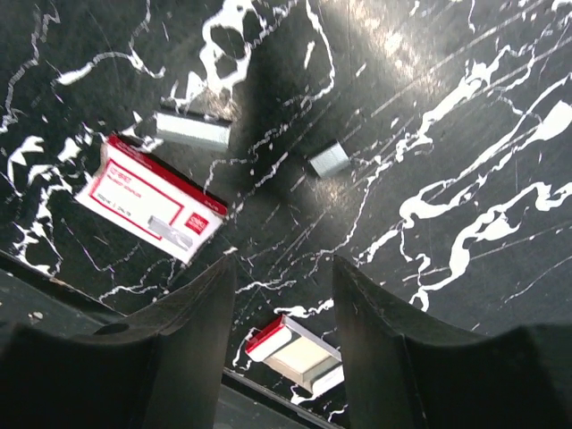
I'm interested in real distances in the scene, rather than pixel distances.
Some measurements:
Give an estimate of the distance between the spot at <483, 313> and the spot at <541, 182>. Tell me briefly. Approximately 9.4 centimeters.
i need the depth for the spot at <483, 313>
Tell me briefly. Maybe 23.0 centimeters.
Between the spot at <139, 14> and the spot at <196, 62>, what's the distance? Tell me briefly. Best guess: 2.9 centimeters.
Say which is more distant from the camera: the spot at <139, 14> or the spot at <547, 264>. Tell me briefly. The spot at <547, 264> is further.
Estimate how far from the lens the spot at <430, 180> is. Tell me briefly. I'd say 18.4 centimeters.
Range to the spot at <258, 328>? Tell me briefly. Approximately 23.9 centimeters.
